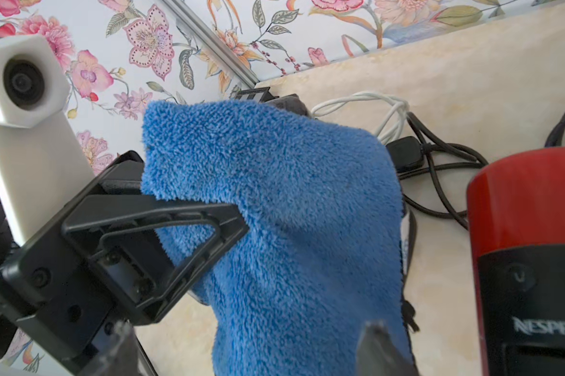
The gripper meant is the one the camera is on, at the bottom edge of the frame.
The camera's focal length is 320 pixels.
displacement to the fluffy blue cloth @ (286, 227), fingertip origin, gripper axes Right: 1.5 centimetres, up: 1.0 centimetres, forward: 4.1 centimetres
